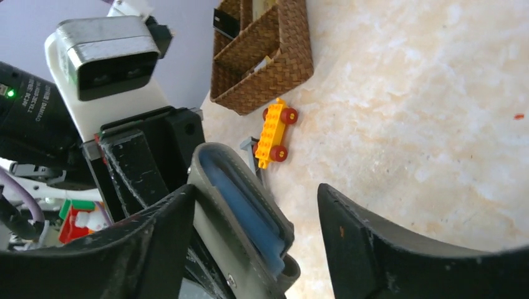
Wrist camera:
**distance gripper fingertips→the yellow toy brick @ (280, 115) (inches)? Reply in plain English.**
Straight-line range from the fingertips to the yellow toy brick @ (280, 115): 12.0in.

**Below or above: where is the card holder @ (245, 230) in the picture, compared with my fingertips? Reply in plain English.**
The card holder @ (245, 230) appears below the fingertips in the picture.

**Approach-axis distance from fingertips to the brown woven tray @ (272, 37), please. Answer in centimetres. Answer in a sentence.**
Looking down the gripper's axis, the fingertips are behind the brown woven tray @ (272, 37) by 40.2cm.

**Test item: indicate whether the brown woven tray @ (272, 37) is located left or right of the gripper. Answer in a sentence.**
Relative to the gripper, the brown woven tray @ (272, 37) is on the right.

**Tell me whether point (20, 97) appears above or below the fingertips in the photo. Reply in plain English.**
Point (20, 97) appears above the fingertips in the photo.

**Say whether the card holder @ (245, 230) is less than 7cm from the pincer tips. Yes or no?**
yes

